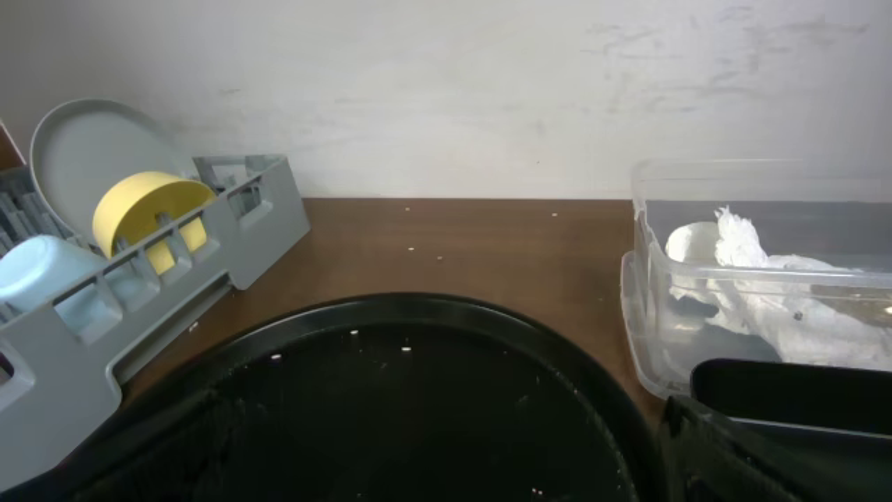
Are my fingertips within 40 inches of the light blue cup?
A. Yes
B. No

A. Yes

